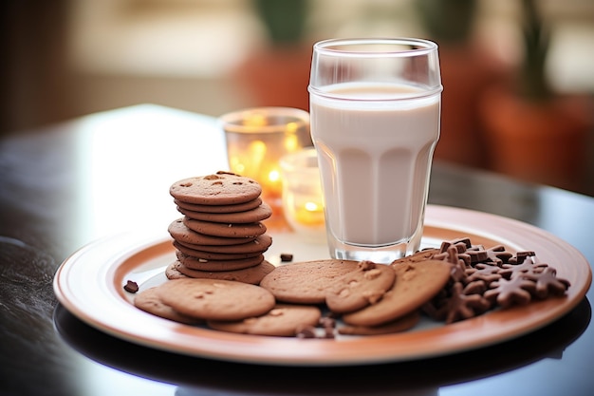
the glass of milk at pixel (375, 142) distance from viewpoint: 75 centimeters
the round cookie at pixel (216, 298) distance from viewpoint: 68 centimeters
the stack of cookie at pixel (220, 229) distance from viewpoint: 72 centimeters
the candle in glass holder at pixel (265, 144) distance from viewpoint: 91 centimeters
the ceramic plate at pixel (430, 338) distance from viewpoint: 64 centimeters
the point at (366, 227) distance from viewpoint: 77 centimeters
